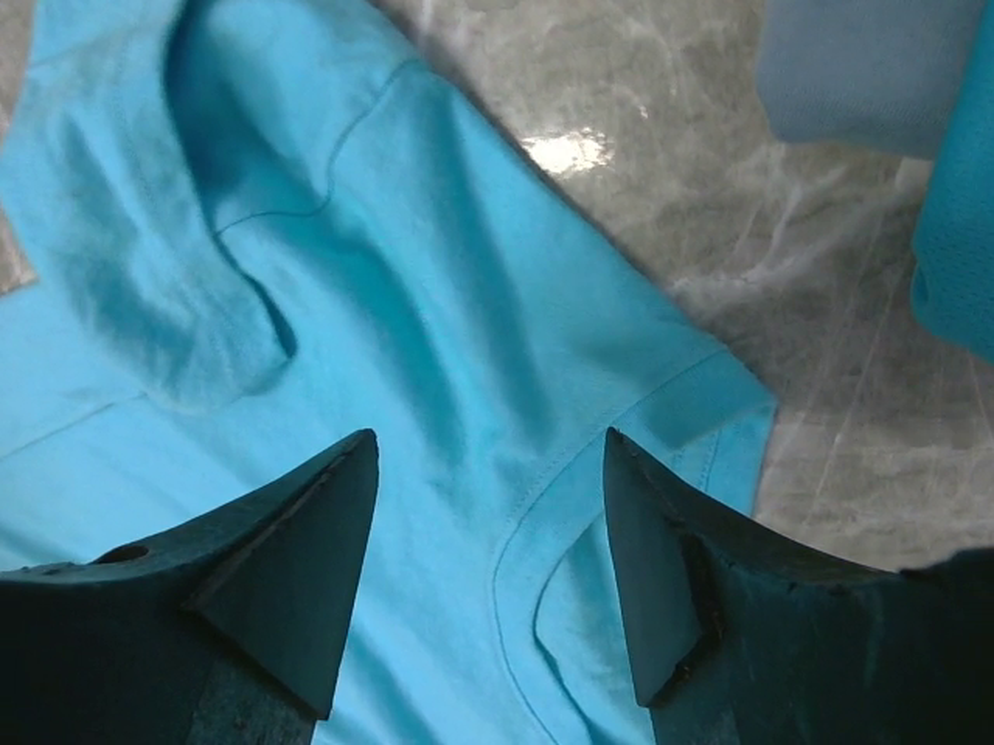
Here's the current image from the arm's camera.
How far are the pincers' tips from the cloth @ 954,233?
Roughly 10.2 cm.

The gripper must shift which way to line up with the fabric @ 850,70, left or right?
Right.

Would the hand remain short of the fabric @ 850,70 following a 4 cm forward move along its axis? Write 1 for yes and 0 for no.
0

